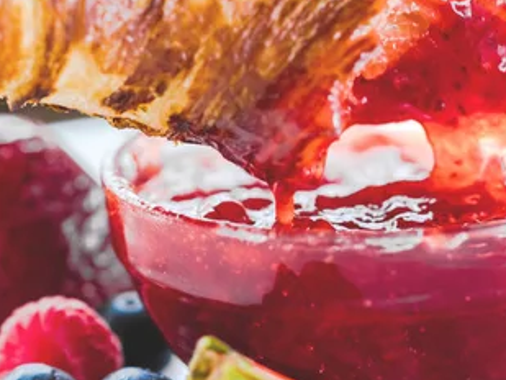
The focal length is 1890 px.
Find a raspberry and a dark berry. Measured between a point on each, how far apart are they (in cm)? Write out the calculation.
Raspberry: pixel (58, 341), depth: about 27.4 cm
Dark berry: pixel (136, 333), depth: about 28.6 cm
Gap in the image plane: about 1.0 cm
Depth gap = 28.6 - 27.4 = 1.2 cm
Distance = sqrt(gap in the image plane^2 + depth gap^2) = sqrt(1.0^2 + 1.2^2) = 1.6 cm
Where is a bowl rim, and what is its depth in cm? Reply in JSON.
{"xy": [475, 230], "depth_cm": 23.9}
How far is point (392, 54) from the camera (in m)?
0.238
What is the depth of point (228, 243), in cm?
24.4
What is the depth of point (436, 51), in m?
0.240
